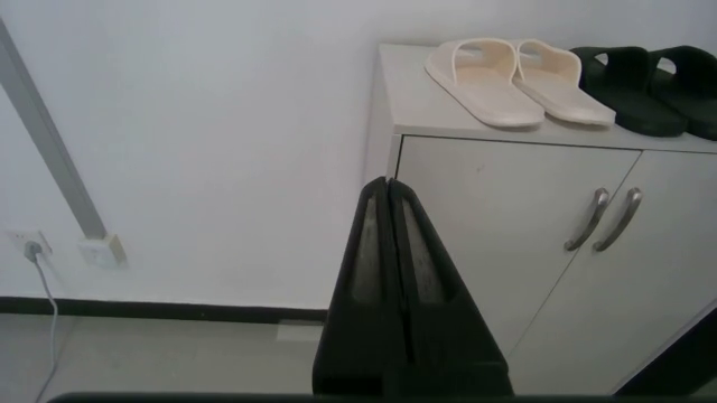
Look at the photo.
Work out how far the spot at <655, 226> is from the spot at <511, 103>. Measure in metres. approx. 0.249 meters
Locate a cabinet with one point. <504, 235>
